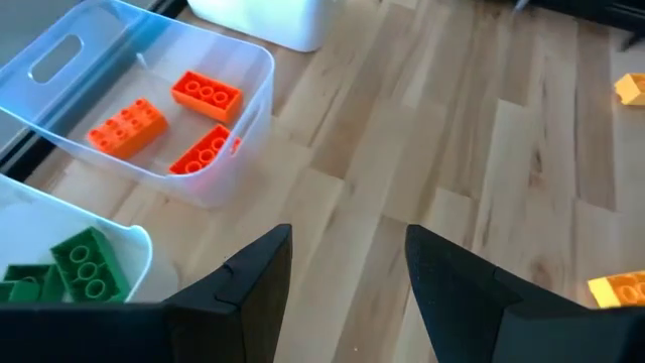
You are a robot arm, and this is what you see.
Once the picture is rotated 180 degrees, which would have the smaller top-origin y pixel value, the orange block @ column 133, row 127 or the green block @ column 95, row 281?
the green block
Which side of the photo, top or bottom, should a crop start from so that the orange block @ column 133, row 127 disappears before the green block @ column 95, row 281?
top
To make the centring error on the white bin @ column 41, row 220 worse, should the camera be rotated left or right?
right
From the camera's view, the space between the green block @ column 95, row 281 and the orange-red block @ column 200, row 154 lies on which side of the orange-red block @ column 200, row 154, left or right?
left
Suppose the left side of the image were blacked out. Would the orange-red block @ column 200, row 154 be hidden?
yes
